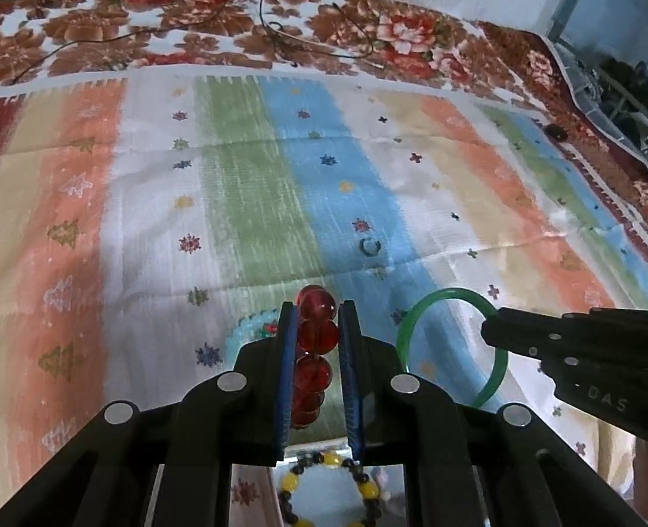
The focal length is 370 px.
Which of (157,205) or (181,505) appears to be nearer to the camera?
(181,505)

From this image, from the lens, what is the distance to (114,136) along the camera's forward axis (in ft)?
1.324

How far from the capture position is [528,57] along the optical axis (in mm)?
954

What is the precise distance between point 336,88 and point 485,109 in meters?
0.398

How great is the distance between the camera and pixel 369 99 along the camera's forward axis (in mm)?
621

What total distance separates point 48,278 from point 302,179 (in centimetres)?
31.4

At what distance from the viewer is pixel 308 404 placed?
0.120 metres

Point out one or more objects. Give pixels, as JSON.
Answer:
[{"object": "yellow-and-dark bead bracelet", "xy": [329, 494]}, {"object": "red bead bracelet", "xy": [314, 345]}]

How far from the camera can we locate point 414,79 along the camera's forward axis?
0.745 meters

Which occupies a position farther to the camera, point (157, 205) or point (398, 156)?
point (398, 156)

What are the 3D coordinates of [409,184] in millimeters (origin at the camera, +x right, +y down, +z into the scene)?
(119, -108, 490)

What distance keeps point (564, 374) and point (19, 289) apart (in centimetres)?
41.5

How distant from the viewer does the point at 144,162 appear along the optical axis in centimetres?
39.3

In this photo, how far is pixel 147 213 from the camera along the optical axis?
35.4 cm

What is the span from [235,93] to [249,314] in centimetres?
37.7

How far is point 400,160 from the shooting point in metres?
0.520

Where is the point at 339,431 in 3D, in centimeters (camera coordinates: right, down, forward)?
(1.4, 14.1, 28.5)

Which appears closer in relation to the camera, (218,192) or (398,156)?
(218,192)
